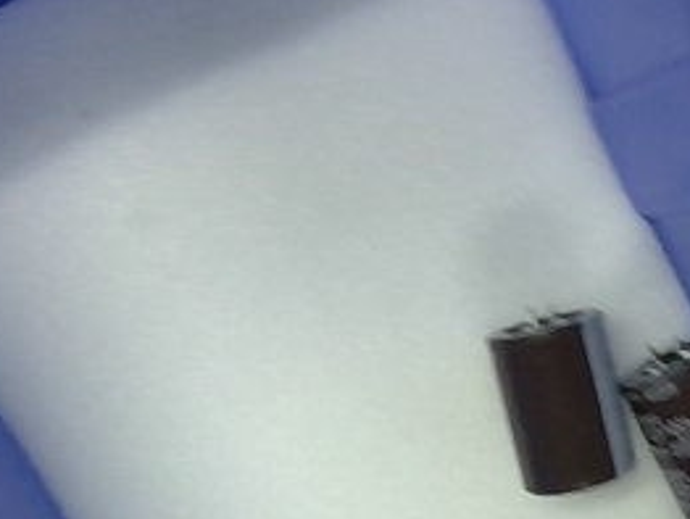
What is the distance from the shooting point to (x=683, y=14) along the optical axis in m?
0.234

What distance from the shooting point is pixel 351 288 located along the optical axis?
328 millimetres

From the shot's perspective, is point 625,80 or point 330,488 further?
point 330,488

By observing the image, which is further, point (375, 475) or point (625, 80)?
point (375, 475)

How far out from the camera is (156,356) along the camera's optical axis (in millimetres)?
328

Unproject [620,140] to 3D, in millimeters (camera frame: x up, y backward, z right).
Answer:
(31, -311, 70)

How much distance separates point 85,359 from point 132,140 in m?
0.058

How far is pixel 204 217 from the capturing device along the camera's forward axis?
0.327 metres

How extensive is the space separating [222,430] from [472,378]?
6.8 centimetres

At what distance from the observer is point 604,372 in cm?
30.6

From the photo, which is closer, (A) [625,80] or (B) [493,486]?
(A) [625,80]

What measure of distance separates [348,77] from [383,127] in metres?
0.015

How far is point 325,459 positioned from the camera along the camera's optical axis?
32.9 centimetres

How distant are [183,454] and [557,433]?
0.100 meters

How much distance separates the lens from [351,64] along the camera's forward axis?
326 millimetres

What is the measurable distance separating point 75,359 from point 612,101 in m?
0.153

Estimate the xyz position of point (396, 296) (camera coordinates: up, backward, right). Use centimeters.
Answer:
(-1.0, -32.8, 1.4)

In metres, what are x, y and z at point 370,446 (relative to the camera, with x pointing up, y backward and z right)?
(-0.051, -0.329, 0.007)

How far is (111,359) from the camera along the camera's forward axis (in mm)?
328

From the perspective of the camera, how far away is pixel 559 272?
0.327m

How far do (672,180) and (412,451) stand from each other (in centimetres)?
10.3
